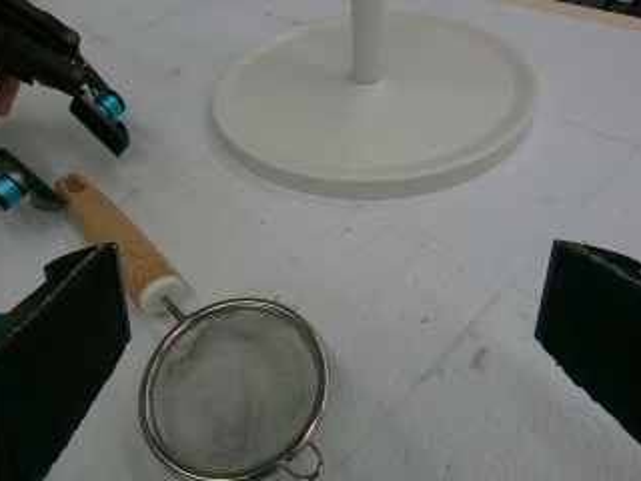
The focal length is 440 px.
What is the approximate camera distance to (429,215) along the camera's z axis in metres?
0.22

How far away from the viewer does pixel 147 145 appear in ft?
0.91

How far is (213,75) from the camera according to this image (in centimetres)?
33.5

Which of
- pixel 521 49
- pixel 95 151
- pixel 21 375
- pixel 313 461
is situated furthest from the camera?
pixel 521 49

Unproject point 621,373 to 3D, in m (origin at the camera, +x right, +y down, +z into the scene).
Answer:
(0.051, 0.023, 0.079)

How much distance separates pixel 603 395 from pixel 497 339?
95 mm

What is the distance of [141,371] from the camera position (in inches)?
6.81

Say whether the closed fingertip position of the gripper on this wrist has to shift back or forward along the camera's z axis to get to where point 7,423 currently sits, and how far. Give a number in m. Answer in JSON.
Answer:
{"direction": "back", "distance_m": 0.059}

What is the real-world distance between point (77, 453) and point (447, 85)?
0.899 feet

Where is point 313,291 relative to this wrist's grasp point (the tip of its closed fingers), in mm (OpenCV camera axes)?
(-3, 16, 82)

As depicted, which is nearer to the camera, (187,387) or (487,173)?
(187,387)

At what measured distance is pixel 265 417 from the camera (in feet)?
0.52

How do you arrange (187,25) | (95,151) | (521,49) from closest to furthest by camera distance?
(95,151), (521,49), (187,25)

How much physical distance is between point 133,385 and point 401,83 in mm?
235

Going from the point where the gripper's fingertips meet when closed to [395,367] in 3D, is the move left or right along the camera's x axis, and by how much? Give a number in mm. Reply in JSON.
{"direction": "right", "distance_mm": 29}

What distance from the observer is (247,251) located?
21.2 centimetres

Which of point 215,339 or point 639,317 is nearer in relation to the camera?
point 639,317

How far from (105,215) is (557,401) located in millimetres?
208

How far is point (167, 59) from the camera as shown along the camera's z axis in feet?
1.18

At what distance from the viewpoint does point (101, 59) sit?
1.216 feet

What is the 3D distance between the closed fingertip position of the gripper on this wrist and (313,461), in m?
0.08

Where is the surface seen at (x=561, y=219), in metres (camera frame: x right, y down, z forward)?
(0.113, -0.010, 0.215)

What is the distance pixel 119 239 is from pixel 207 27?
28.5 centimetres

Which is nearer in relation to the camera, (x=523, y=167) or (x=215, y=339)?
(x=215, y=339)

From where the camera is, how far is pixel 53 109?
31.9cm

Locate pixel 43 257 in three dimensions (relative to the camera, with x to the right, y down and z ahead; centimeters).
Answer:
(-14.7, 0.9, 21.7)
